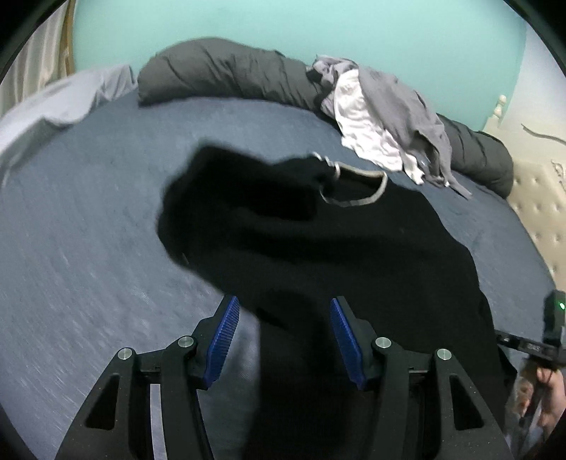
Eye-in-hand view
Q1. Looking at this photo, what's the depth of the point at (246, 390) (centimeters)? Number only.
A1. 15.6

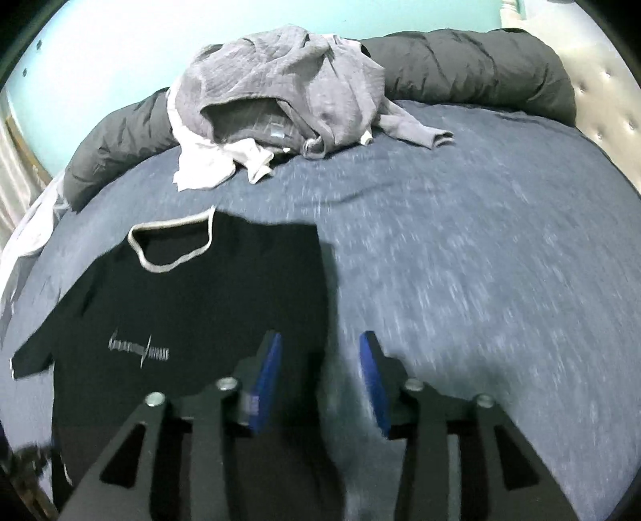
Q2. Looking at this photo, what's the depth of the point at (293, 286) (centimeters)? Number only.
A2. 19.8

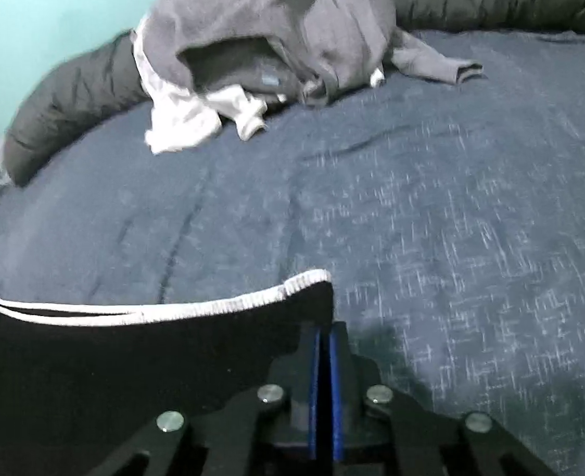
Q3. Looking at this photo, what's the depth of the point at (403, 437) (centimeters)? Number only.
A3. 6.0

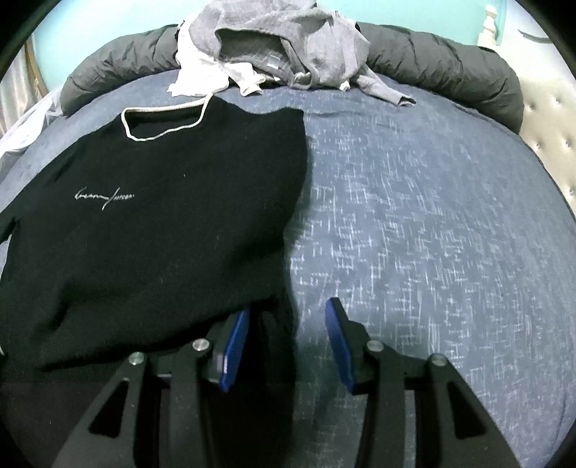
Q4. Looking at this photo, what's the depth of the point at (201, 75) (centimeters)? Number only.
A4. 31.2

